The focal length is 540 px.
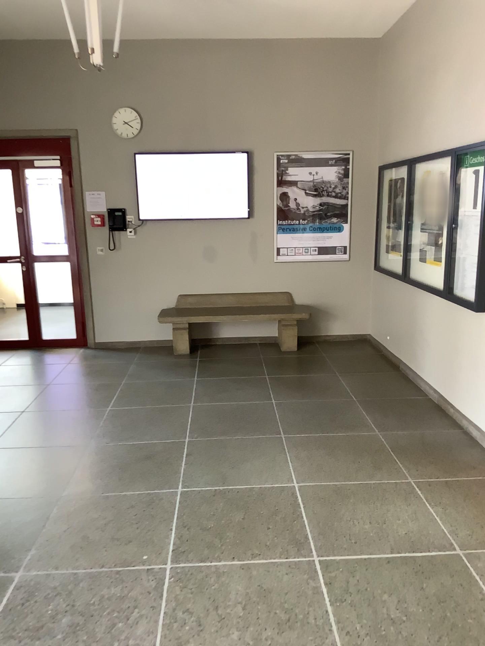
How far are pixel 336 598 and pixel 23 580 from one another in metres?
1.39

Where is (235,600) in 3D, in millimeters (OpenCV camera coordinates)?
(-27, 1197, 2271)

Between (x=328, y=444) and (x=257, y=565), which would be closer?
(x=257, y=565)

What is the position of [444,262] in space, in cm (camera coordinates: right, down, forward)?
(159, -42, 423)

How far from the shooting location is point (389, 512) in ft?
9.44

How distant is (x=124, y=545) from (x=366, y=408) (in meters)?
2.29

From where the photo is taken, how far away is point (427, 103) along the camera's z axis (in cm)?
443

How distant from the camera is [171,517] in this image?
2.88m

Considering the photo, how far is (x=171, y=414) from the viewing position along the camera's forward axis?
4285mm

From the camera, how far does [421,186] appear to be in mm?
4535

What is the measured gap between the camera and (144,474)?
335cm

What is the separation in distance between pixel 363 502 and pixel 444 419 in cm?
144

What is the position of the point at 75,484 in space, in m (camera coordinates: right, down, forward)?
(-1.00, 1.01, 3.25)

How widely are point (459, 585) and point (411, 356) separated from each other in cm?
273

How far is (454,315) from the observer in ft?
13.5

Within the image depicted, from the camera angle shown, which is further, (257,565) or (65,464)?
(65,464)

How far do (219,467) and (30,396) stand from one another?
219 cm

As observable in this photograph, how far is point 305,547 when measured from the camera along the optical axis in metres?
2.60

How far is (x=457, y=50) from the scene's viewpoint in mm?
3941

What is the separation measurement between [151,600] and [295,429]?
1.88 metres
